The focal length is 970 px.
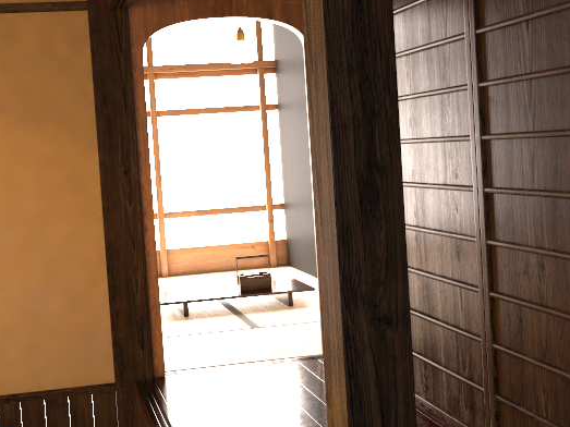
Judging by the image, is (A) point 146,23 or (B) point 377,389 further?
(A) point 146,23

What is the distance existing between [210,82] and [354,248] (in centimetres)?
1265

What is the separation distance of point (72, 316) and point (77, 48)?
1.43 meters

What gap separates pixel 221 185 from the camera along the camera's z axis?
1388cm

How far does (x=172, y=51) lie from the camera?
44.9ft

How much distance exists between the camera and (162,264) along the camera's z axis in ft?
30.9

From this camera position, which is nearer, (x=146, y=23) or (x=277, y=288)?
(x=146, y=23)

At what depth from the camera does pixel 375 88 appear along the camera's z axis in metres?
1.39

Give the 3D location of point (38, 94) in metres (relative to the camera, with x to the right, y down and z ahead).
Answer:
(-1.30, -0.63, 5.02)

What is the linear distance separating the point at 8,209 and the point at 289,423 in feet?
6.24

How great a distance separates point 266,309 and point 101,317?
2232 millimetres

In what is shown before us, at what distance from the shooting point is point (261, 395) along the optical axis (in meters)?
4.76

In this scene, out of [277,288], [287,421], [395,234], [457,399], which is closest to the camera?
[395,234]

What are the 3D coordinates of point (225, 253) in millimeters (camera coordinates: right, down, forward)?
(-600, 396, 9621)

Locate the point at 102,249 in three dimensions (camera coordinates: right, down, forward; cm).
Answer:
(-98, 20, 515)

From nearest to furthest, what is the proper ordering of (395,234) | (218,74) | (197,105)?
(395,234), (218,74), (197,105)

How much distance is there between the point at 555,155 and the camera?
3.09m

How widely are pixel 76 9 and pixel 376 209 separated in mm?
3992

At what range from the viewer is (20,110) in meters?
5.01

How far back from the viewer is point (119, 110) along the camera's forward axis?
5.12 m

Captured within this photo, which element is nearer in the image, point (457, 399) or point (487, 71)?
point (487, 71)

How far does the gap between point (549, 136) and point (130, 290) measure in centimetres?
276

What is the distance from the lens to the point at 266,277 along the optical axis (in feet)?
24.6
